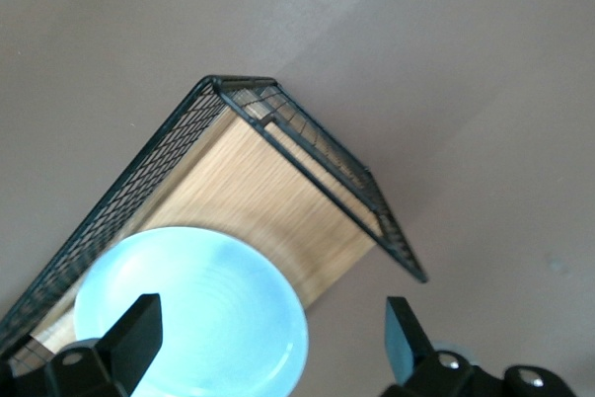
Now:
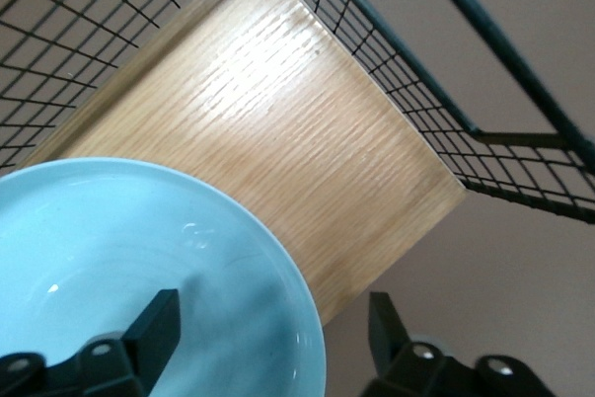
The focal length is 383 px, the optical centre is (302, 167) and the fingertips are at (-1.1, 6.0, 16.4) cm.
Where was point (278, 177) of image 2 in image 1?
[273, 224]
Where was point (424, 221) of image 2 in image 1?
[361, 249]
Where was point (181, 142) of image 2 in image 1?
[215, 208]
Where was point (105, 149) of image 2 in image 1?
[172, 214]
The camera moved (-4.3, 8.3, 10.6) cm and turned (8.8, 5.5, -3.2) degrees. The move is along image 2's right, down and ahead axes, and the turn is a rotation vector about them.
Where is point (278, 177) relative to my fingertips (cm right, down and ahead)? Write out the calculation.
Match in image 1: (273, 224)
Lens distortion: small
Corrected for the turn = (273, 224) rotated by (-8.8, -5.5, 3.2) degrees = (229, 284)
Parallax in y = 284 - 177 = 107 px
Pixels from centre = 284 - 167 = 117 px
Depth = (focal length × move down - pixels from centre × move ahead) / parallax = (383 × 8.3 - 117 × 10.6) / 107 = (3178.9 - 1240.2) / 107 = 1938.7 / 107 = 18.1 cm
Right of the camera = (x - centre x) × depth / focal length = (278 - 302) × 18.1 / 383 = -1.1 cm
Down from the camera = (y - centre y) × depth / focal length = (177 - 167) × 18.1 / 383 = 0.5 cm
From the fingertips = (right, down, depth) - fingertips = (-1.1, 0.5, 18.1) - (-1.1, 6.0, 16.4) = (0.0, -5.5, 1.7) cm
Would closing now pinch that exact spot? no
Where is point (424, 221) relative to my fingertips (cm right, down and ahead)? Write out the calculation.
Match in image 1: (361, 249)
Lens distortion: small
Corrected for the turn = (361, 249) rotated by (-8.8, -5.5, 3.2) degrees = (319, 314)
Parallax in x = 319 - 424 = -105 px
Pixels from centre = 319 - 302 = 17 px
Depth = (focal length × move right - pixels from centre × move ahead) / parallax = (383 × (-4.3) - 17 × 10.6) / (-105) = (-1646.9 - 180.2) / (-105) = -1827.1 / (-105) = 17.4 cm
Right of the camera = (x - centre x) × depth / focal length = (424 - 302) × 17.4 / 383 = 5.5 cm
Down from the camera = (y - centre y) × depth / focal length = (221 - 167) × 17.4 / 383 = 2.5 cm
From the fingertips = (right, down, depth) - fingertips = (5.5, 2.5, 17.4) - (-1.1, 6.0, 16.4) = (6.6, -3.5, 1.0) cm
Would closing now pinch that exact spot? no
